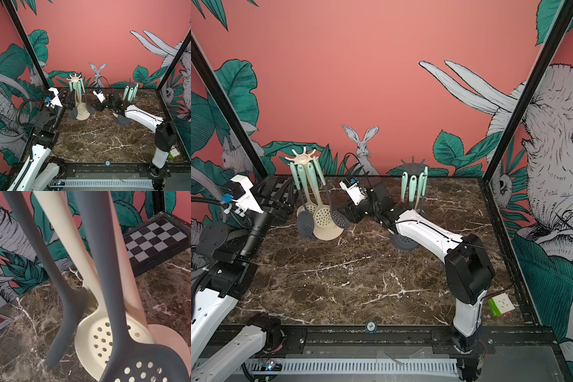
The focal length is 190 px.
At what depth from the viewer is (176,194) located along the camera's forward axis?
1.820 ft

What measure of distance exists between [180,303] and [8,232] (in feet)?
1.47

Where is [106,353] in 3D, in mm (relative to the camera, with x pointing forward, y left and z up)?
(192, -12, -67)

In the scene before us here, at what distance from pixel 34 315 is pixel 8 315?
80mm

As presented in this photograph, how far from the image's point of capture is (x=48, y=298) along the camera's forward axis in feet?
1.71

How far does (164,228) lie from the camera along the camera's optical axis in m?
0.48

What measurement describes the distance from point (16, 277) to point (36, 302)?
116 mm

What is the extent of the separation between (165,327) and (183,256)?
0.663 ft

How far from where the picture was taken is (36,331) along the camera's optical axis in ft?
1.51

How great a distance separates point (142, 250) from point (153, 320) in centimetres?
17.6

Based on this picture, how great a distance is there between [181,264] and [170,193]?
0.27 metres

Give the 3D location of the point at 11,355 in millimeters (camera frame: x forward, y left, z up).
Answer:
(442, 180, -144)

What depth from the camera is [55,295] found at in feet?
1.71

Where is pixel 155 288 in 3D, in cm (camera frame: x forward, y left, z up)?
(41.6, -14.2, -0.5)

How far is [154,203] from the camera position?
2.096 feet

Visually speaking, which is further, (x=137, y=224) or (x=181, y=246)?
(x=137, y=224)

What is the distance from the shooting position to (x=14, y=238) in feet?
1.77

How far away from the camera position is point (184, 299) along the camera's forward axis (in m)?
0.37

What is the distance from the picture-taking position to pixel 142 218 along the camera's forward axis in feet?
2.17
